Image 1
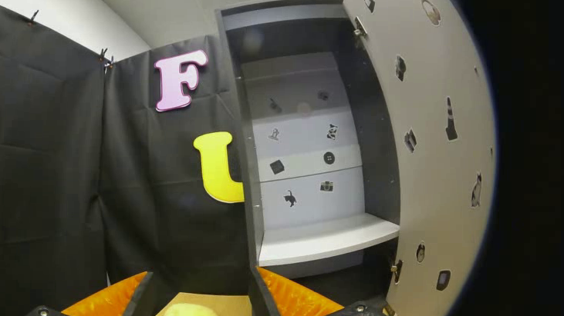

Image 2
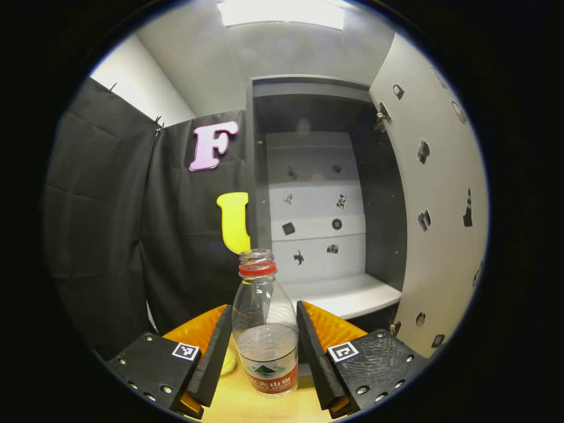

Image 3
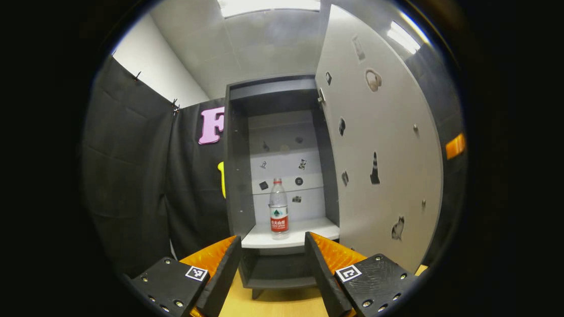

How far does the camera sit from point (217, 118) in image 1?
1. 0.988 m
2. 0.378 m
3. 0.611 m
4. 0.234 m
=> 1
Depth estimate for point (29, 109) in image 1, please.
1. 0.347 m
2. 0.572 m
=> 2
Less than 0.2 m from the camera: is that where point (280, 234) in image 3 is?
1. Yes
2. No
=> 2
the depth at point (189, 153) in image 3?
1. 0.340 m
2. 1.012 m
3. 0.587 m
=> 2
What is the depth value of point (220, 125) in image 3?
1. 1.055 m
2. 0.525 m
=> 1
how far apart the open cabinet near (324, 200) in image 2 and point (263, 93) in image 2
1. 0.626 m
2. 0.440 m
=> 2
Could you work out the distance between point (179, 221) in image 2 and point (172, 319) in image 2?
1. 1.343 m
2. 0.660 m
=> 2
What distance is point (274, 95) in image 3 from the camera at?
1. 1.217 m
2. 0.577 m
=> 2
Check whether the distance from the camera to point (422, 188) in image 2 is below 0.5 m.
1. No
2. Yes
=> 2
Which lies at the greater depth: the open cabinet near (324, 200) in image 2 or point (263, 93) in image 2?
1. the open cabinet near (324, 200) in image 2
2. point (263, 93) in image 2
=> 1
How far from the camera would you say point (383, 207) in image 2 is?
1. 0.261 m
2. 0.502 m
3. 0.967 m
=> 2
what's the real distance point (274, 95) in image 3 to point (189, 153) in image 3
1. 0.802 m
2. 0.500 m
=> 1
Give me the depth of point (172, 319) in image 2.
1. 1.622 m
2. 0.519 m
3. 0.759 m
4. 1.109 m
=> 3
